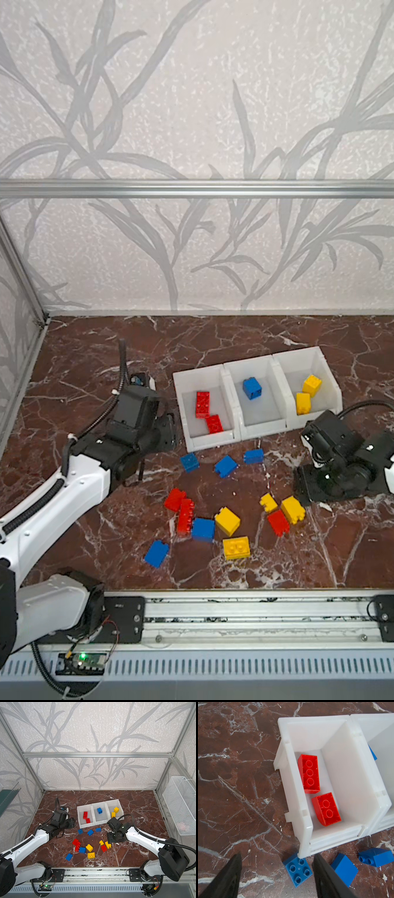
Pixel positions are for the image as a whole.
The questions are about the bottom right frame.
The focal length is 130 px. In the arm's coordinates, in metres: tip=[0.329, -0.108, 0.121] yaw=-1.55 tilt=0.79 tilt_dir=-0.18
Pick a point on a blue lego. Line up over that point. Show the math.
Blue lego: at (298, 869)
Going straight down, the gripper lands at: (261, 846)
Error right in the picture: about 0.052 m
Error up in the picture: about -0.028 m
Picture right, in the arm's axes = (cos(yaw), sin(yaw)) = (cos(-1.55), sin(-1.55)) = (0.021, -1.000)
Picture up, in the arm's axes = (-sin(yaw), cos(yaw)) = (1.000, 0.021)
Move = error right * picture right + error up * picture up = 0.052 * (0.021, -1.000) + (-0.028) * (1.000, 0.021) = (-0.027, -0.053) m
New position = tip + move = (0.329, -0.108) + (-0.027, -0.053) = (0.302, -0.161) m
Distance to move = sqrt((-0.027)^2 + (-0.053)^2) = 0.059 m
Lined up before moving (within 0.02 m)? 0.059 >= 0.02, so no
